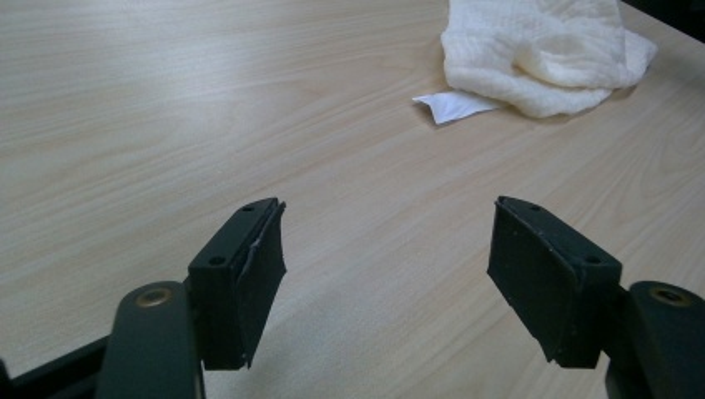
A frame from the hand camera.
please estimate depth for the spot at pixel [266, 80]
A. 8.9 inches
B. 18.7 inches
A
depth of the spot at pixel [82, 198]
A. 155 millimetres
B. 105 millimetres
A
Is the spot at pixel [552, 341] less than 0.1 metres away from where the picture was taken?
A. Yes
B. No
A
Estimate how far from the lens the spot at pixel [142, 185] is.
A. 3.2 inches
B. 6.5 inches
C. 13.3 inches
B
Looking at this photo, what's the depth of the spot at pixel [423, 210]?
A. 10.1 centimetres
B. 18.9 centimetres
B
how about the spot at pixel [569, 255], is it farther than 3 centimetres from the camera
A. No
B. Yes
B
